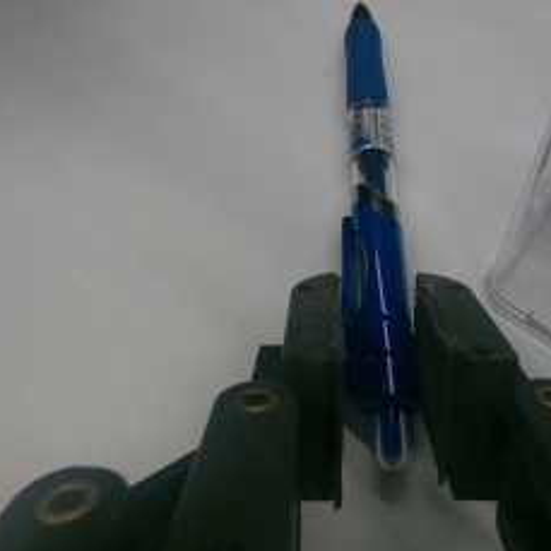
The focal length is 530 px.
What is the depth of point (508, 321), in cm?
11.6
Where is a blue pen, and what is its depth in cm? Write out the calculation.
Position in the image: (371, 241)
Edge pixels: (343, 239), (401, 235)
Span in pixels = sqrt((401 - 343)^2 + (239 - 235)^2) = 58 px
Physical span: about 1.1 cm
Depth = focal length * physical span / span in pixels = 530 * 1.1 / 58 = 10.1 cm
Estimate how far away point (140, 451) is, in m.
0.103
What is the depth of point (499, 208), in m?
0.132
